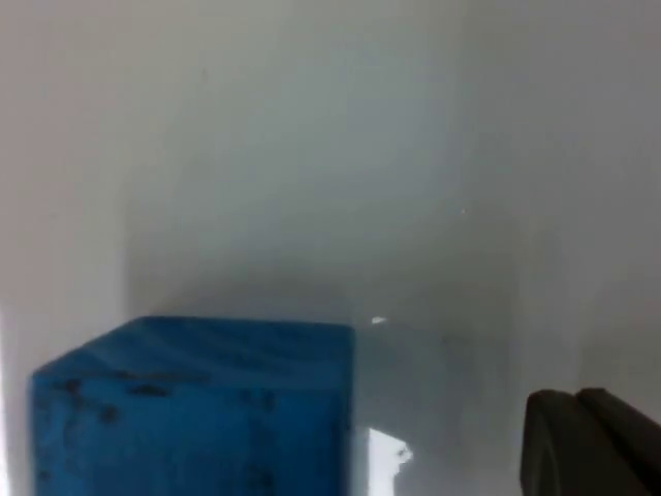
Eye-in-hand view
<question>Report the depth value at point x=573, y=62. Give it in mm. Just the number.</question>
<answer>134</answer>
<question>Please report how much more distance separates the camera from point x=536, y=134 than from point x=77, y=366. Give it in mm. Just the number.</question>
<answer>33</answer>
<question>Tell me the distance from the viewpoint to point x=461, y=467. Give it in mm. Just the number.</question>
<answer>143</answer>
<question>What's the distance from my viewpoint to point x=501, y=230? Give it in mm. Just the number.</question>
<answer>138</answer>
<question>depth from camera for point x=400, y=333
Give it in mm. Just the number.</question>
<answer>142</answer>
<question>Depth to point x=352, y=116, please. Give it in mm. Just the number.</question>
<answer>139</answer>
